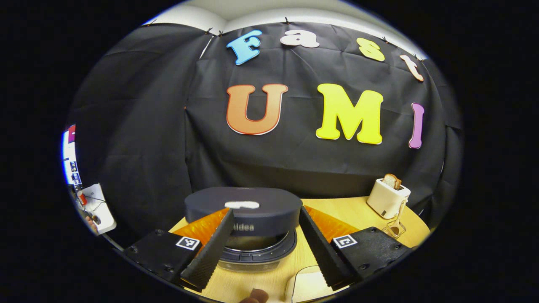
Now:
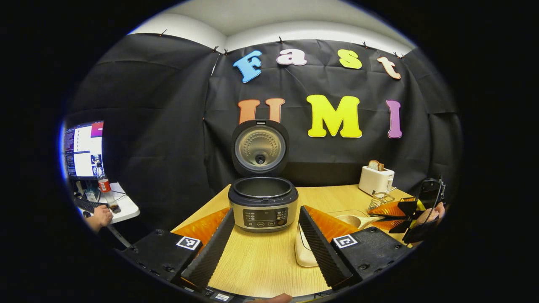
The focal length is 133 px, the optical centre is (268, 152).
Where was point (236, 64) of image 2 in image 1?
[230, 44]
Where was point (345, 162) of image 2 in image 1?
[357, 173]
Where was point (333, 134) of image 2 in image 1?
[348, 137]
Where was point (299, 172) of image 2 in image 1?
[300, 182]
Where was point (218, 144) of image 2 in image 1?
[202, 140]
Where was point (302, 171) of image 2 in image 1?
[303, 182]
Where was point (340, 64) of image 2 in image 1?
[360, 53]
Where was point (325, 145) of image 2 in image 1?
[336, 151]
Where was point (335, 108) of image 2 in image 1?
[354, 104]
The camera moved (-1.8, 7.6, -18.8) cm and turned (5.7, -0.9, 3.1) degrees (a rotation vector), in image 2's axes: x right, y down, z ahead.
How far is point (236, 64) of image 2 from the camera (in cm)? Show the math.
In image 1: (230, 44)
Lens distortion: too large to triangulate
Depth ≈ 85.7 cm
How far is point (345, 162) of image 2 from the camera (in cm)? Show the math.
In image 1: (357, 173)
Lens distortion: too large to triangulate
Depth ≈ 69.4 cm
